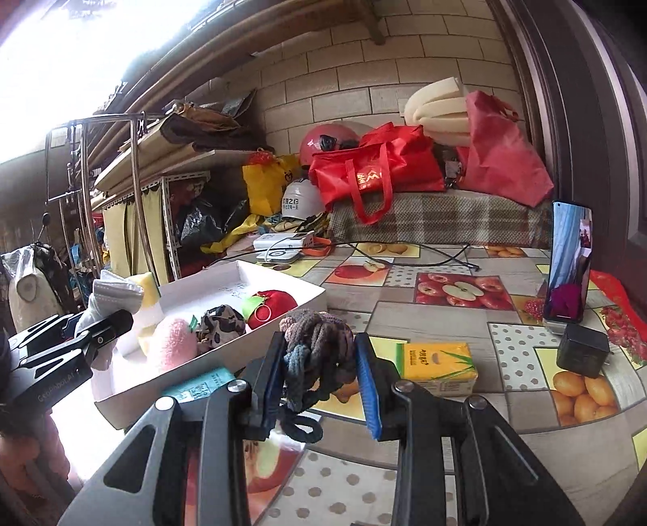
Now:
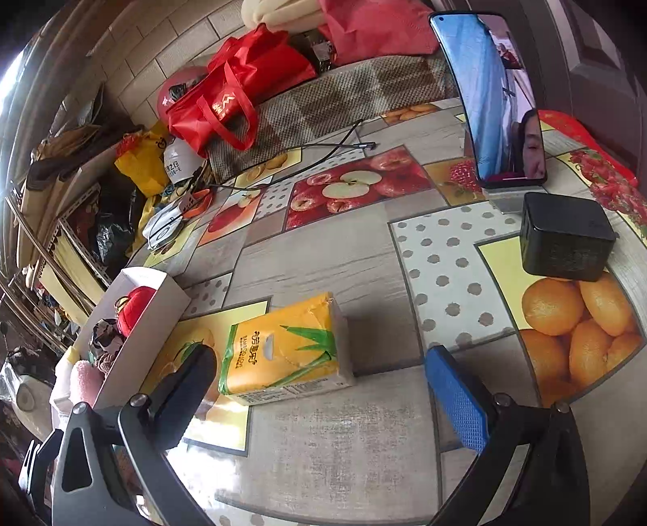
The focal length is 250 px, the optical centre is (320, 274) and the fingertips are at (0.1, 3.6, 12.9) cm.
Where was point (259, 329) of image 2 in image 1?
[424, 349]
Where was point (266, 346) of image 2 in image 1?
[433, 357]
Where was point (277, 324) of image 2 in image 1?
[437, 349]
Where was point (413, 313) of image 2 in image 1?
[499, 370]
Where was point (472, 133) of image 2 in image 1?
[549, 282]
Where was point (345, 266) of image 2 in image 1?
[460, 337]
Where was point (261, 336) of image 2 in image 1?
[427, 353]
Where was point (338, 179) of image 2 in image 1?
[453, 283]
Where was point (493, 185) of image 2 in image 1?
[550, 318]
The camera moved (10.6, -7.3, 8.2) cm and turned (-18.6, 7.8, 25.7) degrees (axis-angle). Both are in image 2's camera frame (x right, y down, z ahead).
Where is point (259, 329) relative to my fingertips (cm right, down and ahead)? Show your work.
Match in image 1: (424, 349)
Lens distortion: too large to triangulate
Depth by eye: about 14.0 cm
Right of the camera: about -3.6 cm
Down from the camera: about 3.2 cm
Offset = (right, down, depth) - fingertips = (-3.6, 3.2, 14.0) - (0.1, 3.6, 12.9) = (-3.7, -0.4, 1.1) cm
Would closing now pinch that exact spot? maybe
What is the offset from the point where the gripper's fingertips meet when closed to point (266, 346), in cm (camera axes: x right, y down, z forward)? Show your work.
Match in image 1: (433, 357)
Lens distortion: too large to triangulate
Depth by eye: about 12.8 cm
Right of the camera: about -2.9 cm
Down from the camera: about 3.8 cm
Offset = (right, down, depth) - fingertips = (-2.9, 3.8, 12.8) - (0.1, 3.6, 12.9) = (-3.0, 0.2, -0.1) cm
Would closing now pinch that exact spot? maybe
